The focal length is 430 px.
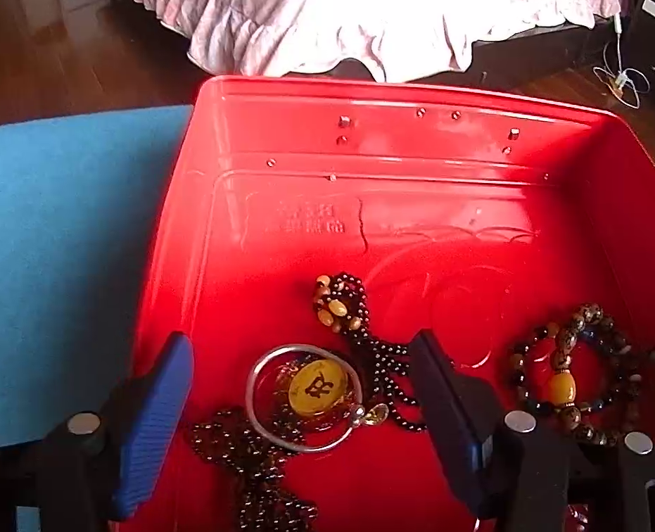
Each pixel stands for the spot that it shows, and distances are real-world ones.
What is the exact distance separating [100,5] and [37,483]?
2254 millimetres

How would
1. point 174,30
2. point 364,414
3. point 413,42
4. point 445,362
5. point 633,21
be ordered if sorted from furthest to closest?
point 633,21 → point 174,30 → point 413,42 → point 364,414 → point 445,362

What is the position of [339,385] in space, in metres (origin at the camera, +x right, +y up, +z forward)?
(0.005, -0.049, 0.171)

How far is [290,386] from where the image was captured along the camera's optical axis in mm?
168

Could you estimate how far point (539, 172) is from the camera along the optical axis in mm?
249

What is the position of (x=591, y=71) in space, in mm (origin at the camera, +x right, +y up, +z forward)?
(1178, 813, 1494)

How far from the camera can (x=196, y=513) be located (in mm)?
140

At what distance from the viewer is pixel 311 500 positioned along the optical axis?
14.0 cm

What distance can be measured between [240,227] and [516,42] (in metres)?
1.190

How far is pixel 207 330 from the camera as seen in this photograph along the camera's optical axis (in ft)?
0.610

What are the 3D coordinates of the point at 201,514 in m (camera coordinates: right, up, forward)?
(-0.046, -0.096, 0.140)

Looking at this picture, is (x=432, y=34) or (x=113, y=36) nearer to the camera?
(x=432, y=34)

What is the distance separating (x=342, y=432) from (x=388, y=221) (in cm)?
11.6

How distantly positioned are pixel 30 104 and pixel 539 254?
149.0cm

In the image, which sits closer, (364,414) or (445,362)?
(445,362)

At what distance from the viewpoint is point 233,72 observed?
78.2 centimetres

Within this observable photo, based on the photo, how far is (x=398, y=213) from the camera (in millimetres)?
235

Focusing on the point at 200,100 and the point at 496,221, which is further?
the point at 496,221

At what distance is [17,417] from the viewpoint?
149 millimetres

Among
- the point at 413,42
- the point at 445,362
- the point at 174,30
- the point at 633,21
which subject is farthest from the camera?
the point at 633,21

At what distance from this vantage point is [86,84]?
3.852 feet

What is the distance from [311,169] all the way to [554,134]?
0.148m
